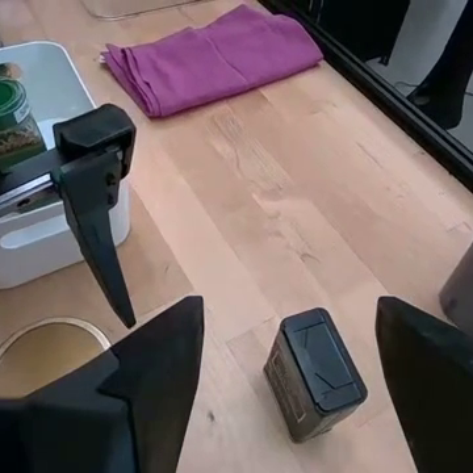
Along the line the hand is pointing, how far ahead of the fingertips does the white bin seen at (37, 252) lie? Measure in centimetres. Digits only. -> 19
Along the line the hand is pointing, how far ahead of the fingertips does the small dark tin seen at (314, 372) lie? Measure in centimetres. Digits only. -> 10
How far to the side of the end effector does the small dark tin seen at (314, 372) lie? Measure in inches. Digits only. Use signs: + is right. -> +1
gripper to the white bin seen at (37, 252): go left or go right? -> left
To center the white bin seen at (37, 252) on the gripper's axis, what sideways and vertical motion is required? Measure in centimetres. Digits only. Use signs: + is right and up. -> (-17, -6)
